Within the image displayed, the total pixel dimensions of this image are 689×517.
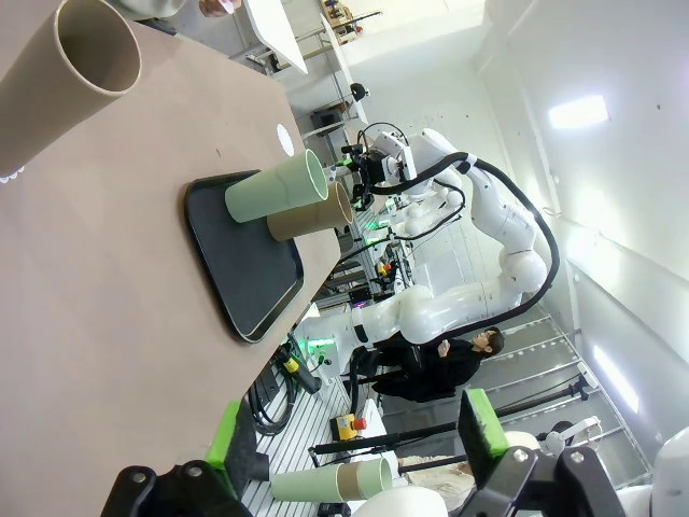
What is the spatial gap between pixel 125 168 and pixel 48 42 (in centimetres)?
27.4

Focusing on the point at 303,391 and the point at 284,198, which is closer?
the point at 284,198

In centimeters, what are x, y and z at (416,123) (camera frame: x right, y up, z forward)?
(100.6, 187.3, 498.7)

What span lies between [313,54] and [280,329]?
380.6 centimetres

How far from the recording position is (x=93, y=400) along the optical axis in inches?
11.39

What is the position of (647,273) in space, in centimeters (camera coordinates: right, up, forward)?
(215.4, -7.9, 214.2)

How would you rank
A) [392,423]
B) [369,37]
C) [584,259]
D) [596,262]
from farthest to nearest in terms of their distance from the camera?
[392,423] > [369,37] > [584,259] > [596,262]

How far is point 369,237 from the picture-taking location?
268.0cm

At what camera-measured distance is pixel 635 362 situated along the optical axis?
2.57m

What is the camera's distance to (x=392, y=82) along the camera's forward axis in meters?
4.62

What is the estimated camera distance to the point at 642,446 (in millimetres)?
2257

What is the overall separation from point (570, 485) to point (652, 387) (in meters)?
3.39

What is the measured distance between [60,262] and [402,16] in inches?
182.26

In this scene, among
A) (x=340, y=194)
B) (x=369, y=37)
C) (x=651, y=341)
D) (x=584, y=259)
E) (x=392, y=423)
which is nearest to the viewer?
(x=340, y=194)

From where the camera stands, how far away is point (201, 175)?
1.910 feet

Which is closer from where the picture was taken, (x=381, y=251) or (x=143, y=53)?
(x=143, y=53)

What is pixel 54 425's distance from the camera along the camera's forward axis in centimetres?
23.9

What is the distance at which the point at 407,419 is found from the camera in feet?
12.91

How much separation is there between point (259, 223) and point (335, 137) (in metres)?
4.38

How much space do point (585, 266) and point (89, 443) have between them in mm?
4002

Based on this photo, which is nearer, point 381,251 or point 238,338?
point 238,338

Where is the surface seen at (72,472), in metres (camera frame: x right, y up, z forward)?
(-0.227, -0.177, 0.237)

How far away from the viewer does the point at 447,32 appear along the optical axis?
341.2 centimetres
